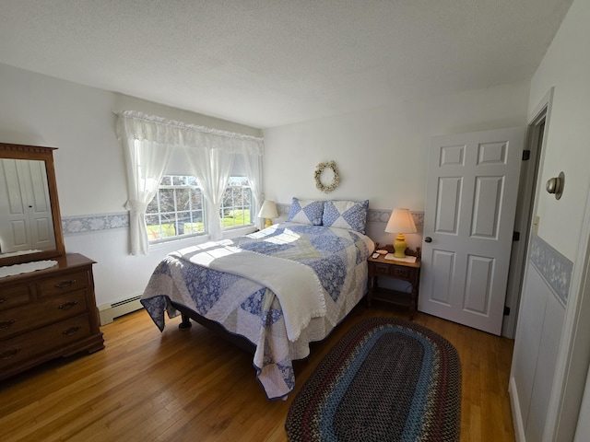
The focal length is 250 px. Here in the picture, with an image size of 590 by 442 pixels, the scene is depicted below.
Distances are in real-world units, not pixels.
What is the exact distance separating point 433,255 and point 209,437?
2.44 m

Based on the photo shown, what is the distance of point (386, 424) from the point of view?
1.47 meters

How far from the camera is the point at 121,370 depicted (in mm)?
1921

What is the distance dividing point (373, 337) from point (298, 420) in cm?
107

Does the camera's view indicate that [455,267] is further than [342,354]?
Yes

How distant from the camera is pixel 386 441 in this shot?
1.37 metres

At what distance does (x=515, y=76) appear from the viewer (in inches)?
84.7

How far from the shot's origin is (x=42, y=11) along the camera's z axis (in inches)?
53.2

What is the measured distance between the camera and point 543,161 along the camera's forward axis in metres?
1.50

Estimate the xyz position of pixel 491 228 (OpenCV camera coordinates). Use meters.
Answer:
(1.81, 0.07, 2.29)

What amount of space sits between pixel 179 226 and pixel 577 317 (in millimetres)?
3552

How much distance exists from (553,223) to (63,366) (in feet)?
11.1

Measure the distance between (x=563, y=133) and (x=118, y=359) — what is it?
3284 mm

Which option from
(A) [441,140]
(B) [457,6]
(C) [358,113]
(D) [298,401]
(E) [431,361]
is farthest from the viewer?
(C) [358,113]

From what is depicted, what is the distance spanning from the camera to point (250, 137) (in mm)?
3924

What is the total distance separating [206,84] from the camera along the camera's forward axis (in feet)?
7.58

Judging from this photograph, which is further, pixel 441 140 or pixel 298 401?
pixel 441 140

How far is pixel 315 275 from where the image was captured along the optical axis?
1.95m

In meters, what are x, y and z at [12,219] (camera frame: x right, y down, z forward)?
(-2.27, -0.01, 2.01)

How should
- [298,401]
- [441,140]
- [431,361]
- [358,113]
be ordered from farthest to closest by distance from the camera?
[358,113] > [441,140] > [431,361] > [298,401]

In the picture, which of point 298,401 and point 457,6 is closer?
point 457,6

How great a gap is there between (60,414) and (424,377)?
241cm

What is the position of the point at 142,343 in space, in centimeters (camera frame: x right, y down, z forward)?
(-137, 110, 224)
